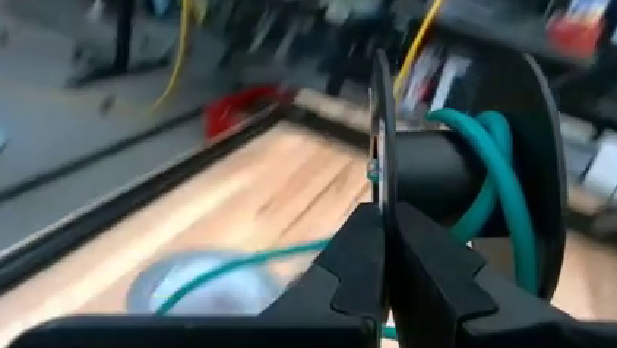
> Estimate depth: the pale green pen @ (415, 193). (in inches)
no pale green pen in this image
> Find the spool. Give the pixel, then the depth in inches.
(445, 170), 5.1 in
